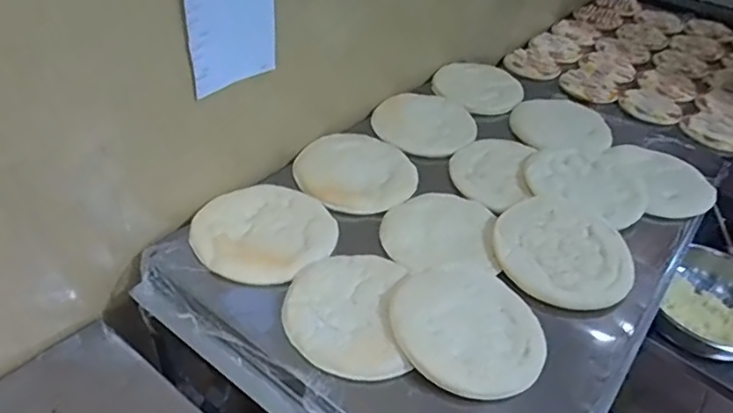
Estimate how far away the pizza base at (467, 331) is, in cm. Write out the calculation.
Edge pixels: (391, 331), (543, 331)
Actual size ≈ 19.6 cm
Size in the image = 543 - 391 = 152 px
Focal length ≈ 560 px
Depth = focal length * actual size / size in the image = 560 * 19.6 / 152 = 72.2 cm
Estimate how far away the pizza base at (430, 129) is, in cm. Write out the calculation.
Edge pixels: (370, 116), (476, 134)
Actual size ≈ 21.3 cm
Size in the image = sqrt((476 - 370)^2 + (134 - 116)^2) = 108 px
Depth = focal length * actual size / size in the image = 560 * 21.3 / 108 = 110.4 cm
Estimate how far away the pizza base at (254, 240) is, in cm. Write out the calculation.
Edge pixels: (188, 234), (339, 234)
Actual size ≈ 22.4 cm
Size in the image = 339 - 188 = 151 px
Depth = focal length * actual size / size in the image = 560 * 22.4 / 151 = 83.1 cm
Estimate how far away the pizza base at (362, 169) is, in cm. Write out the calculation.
Edge pixels: (292, 175), (419, 176)
Actual size ≈ 21.9 cm
Size in the image = sqrt((419 - 292)^2 + (176 - 175)^2) = 127 px
Depth = focal length * actual size / size in the image = 560 * 21.9 / 127 = 96.6 cm
